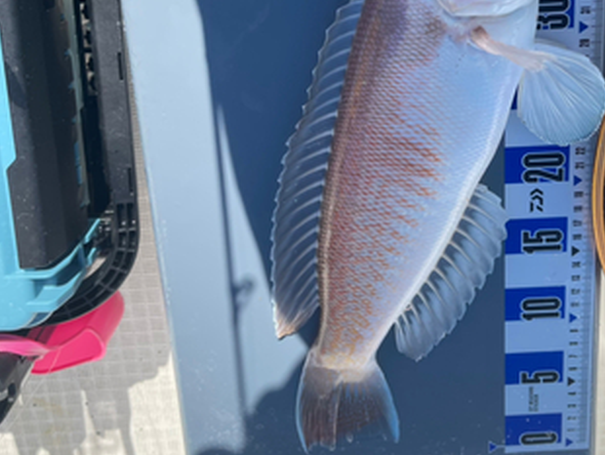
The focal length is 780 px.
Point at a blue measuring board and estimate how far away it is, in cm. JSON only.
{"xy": [242, 51], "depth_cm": 49.6}
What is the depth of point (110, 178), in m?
0.567
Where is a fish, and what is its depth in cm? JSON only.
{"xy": [418, 139], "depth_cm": 46.0}
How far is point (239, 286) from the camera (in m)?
0.526
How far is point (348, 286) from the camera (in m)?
0.493
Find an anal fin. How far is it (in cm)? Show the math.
Position in the image: (453, 278)
Endpoints: (408, 356), (498, 200)
Apparent size = √((498 - 408)² + (356 - 200)²) = 180 px
Actual size ≈ 12.2 cm
Distance from the camera = focal length · actual size / apparent size = 780 · 12.2 / 180 = 52.9 cm
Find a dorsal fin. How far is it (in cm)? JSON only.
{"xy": [307, 178], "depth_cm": 49.5}
